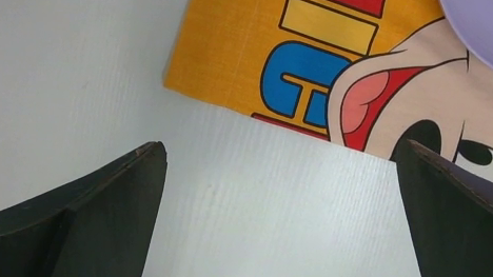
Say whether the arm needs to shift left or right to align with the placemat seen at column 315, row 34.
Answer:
Hmm, right.
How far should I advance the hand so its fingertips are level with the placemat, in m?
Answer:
Estimated 0.159 m.
